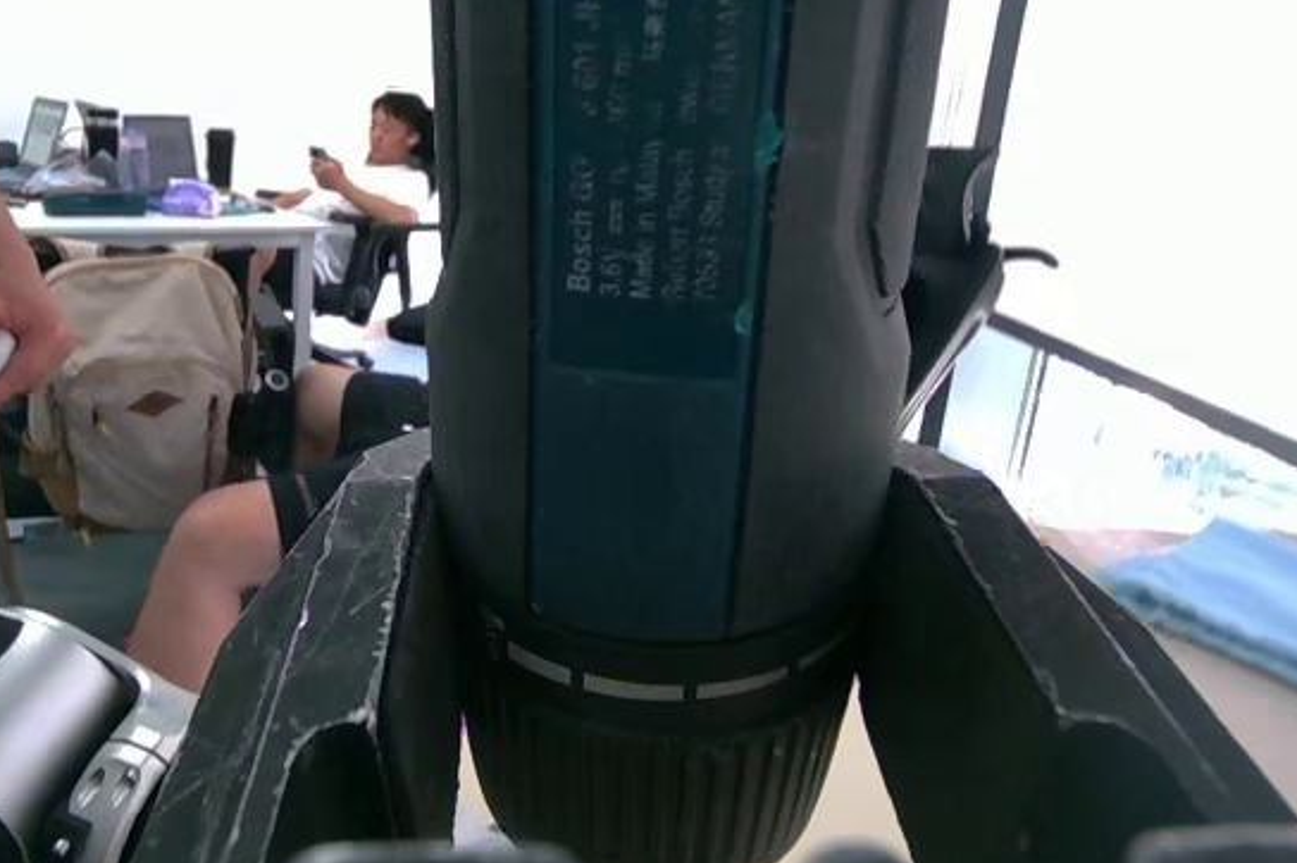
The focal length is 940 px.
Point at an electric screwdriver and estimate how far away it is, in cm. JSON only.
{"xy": [690, 51], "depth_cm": 5.8}
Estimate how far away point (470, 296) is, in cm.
6.6
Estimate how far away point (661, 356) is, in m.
0.063
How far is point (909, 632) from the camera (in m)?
0.073
